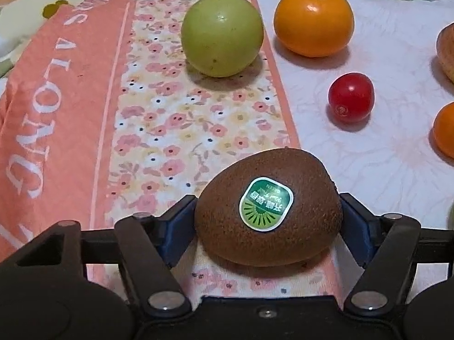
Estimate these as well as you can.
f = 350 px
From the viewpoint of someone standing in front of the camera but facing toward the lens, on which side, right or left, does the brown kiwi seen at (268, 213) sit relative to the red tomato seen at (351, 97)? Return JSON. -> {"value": "right"}
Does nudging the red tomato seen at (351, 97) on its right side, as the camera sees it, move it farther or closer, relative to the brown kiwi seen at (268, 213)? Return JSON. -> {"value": "closer"}
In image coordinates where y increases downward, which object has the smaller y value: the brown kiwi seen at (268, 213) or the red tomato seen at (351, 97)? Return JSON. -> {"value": "the red tomato"}
